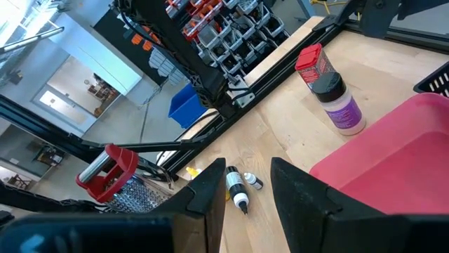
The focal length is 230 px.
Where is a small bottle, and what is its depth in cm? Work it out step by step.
Pixel: (330, 88)
Edge pixels: (327, 112), (351, 96)
Size in pixels = sqrt((351 - 327)^2 + (112 - 96)^2) = 29 px
Physical size: about 4.2 cm
Depth = focal length * physical size / size in pixels = 230 * 4.2 / 29 = 33.3 cm
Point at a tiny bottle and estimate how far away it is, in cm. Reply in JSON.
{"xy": [234, 181], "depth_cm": 46.3}
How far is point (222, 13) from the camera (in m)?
2.048
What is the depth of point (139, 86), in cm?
482.8
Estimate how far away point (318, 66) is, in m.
0.456
